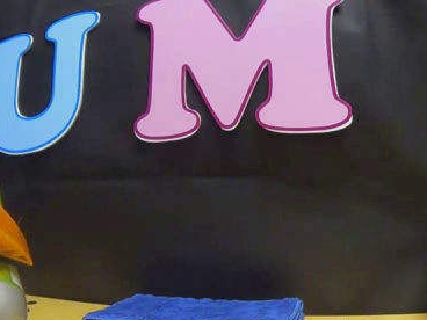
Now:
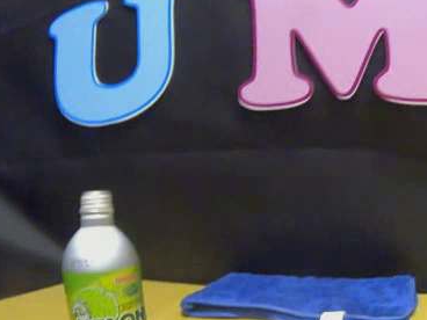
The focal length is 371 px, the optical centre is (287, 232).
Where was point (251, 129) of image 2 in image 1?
[147, 159]
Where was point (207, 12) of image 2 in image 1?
[116, 46]
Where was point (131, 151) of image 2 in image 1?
[44, 179]
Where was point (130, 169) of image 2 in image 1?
[41, 197]
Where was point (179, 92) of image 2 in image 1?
[86, 124]
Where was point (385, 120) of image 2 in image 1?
[271, 148]
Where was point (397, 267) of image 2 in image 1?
[289, 289]
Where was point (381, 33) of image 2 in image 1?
[265, 64]
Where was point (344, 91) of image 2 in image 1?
[228, 122]
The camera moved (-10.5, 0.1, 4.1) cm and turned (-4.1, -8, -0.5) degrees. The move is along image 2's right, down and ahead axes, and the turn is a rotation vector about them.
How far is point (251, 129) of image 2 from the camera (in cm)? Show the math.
Match in image 1: (147, 159)
Lens distortion: too large to triangulate
Depth by eye ≈ 60.4 cm
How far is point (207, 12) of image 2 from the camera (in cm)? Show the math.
Match in image 1: (116, 46)
Lens distortion: too large to triangulate
Depth by eye ≈ 53.5 cm
